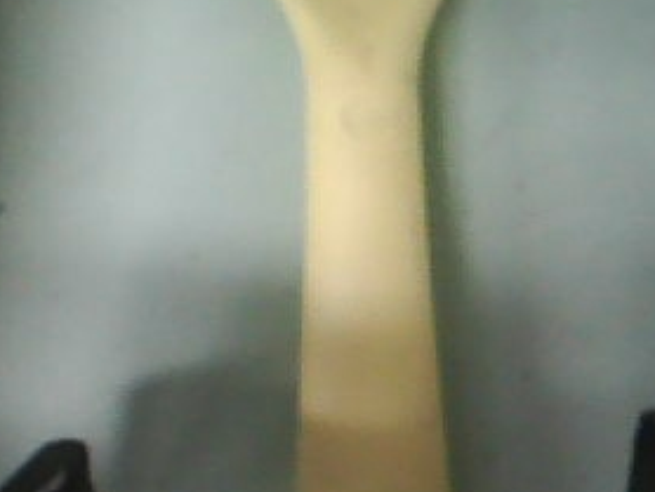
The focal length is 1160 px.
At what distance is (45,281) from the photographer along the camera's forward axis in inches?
5.22

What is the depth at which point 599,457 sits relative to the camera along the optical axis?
0.133 meters

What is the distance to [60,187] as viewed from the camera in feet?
0.432

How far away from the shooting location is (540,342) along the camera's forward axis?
132 mm

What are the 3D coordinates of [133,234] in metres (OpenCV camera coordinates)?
(-0.022, -0.001, 0.132)

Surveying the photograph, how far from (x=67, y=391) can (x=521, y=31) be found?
6.6 cm

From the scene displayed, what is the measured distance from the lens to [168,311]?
13.2 cm

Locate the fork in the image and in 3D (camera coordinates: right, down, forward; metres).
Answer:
(361, 182), at (0.004, -0.007, 0.125)

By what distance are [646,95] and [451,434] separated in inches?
1.75

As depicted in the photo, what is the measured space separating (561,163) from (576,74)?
1.0 centimetres

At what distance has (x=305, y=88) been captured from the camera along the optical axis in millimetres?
131

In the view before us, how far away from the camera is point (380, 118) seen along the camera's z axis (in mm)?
125

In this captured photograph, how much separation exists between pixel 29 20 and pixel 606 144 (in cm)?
6.7

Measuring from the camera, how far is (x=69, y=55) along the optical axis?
131 millimetres

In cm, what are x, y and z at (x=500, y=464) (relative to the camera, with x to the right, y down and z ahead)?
(2.0, 2.5, 13.3)
